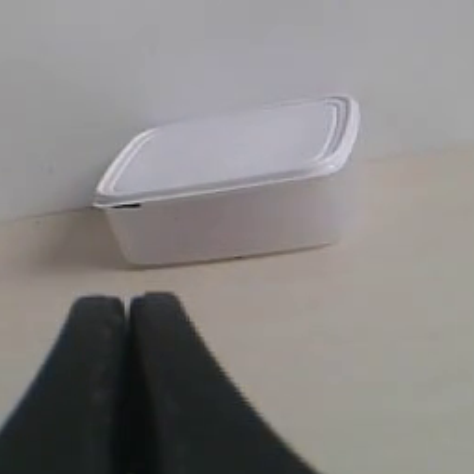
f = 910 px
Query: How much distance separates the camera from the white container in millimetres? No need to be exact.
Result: 611 millimeters
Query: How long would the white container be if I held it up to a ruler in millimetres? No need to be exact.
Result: 182 millimeters
